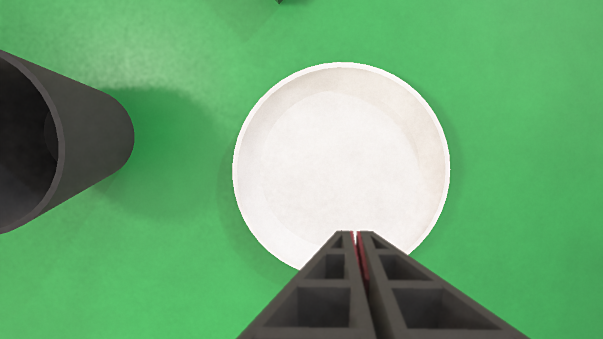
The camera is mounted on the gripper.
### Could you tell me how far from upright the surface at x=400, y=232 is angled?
52 degrees

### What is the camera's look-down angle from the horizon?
82 degrees

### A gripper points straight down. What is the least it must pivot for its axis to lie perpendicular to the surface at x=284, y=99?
40 degrees

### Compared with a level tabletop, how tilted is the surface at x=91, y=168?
81 degrees

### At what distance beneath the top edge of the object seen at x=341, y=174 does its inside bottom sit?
1.5cm

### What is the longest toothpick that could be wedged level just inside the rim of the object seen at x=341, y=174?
14.1cm

